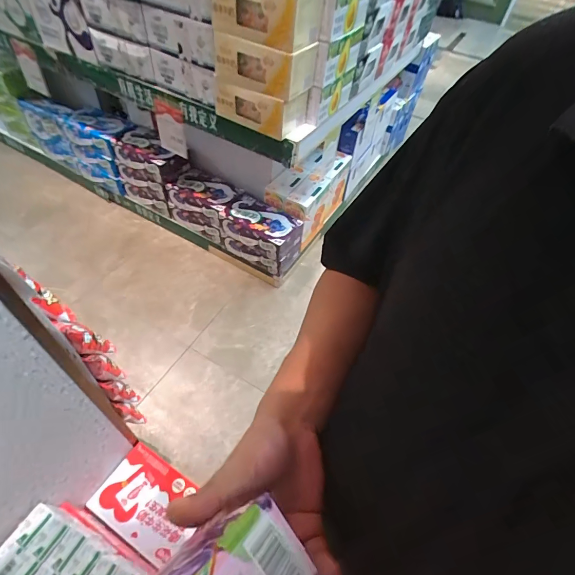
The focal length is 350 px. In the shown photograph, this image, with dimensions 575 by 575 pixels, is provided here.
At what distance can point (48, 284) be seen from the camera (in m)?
1.52

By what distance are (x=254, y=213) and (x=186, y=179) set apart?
0.40 meters

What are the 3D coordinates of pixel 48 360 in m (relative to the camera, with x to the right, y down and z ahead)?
(-0.388, 0.118, 0.570)

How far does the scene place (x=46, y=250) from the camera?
62.74 inches

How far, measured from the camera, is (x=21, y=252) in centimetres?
150.9

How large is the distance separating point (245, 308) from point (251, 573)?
4.786 feet

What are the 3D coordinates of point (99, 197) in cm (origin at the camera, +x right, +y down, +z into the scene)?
(-104.3, -49.8, 195.7)

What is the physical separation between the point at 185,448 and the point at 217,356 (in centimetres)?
37.9

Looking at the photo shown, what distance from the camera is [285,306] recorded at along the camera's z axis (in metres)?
1.70

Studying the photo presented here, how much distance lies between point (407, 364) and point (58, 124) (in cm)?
207.0

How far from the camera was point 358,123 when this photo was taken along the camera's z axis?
1665mm

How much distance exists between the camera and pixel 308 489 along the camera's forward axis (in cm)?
29.9

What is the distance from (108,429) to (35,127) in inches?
74.31

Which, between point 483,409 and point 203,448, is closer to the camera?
point 483,409

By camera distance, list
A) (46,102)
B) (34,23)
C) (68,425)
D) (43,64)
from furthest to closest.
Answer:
(46,102) > (43,64) > (34,23) > (68,425)

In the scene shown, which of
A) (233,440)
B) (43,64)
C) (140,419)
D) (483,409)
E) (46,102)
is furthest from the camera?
(46,102)

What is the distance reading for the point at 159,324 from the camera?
156.0cm

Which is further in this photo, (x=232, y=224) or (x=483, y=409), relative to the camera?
(x=232, y=224)

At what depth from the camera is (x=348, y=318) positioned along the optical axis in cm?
37.1

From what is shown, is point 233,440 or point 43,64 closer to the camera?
point 233,440

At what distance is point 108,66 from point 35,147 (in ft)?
3.38

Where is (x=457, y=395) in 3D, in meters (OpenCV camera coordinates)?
(0.183, 0.116, 0.381)

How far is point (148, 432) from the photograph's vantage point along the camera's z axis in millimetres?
1294
